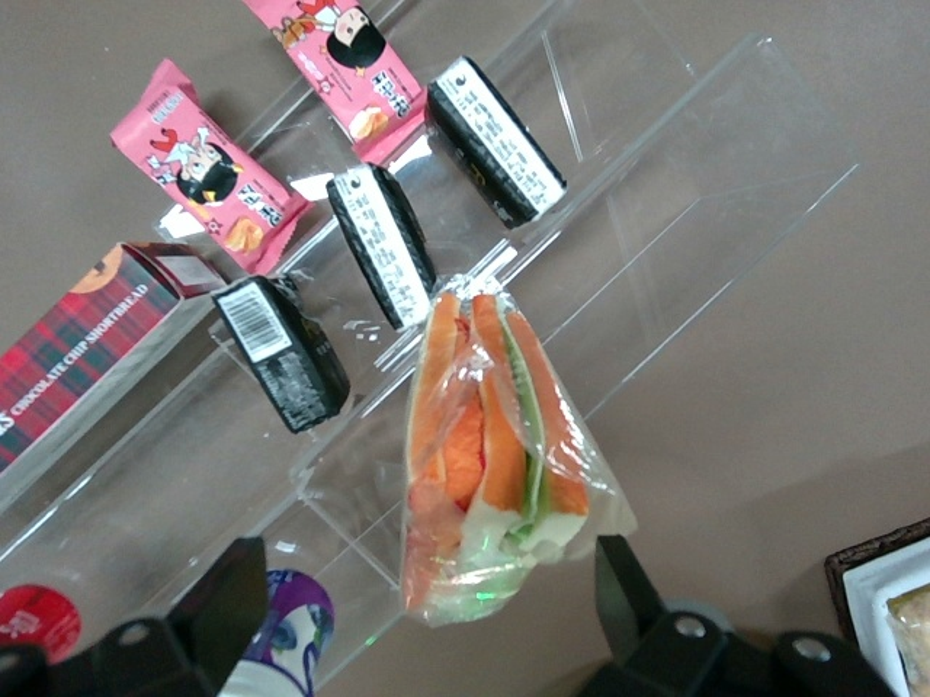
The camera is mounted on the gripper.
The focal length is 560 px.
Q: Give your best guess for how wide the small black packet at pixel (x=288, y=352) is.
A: It measures about 4 centimetres.
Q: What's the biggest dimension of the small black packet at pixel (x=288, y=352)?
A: Around 7 centimetres, longest side.
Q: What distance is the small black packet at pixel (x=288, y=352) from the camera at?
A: The small black packet at pixel (x=288, y=352) sits about 25 centimetres away.
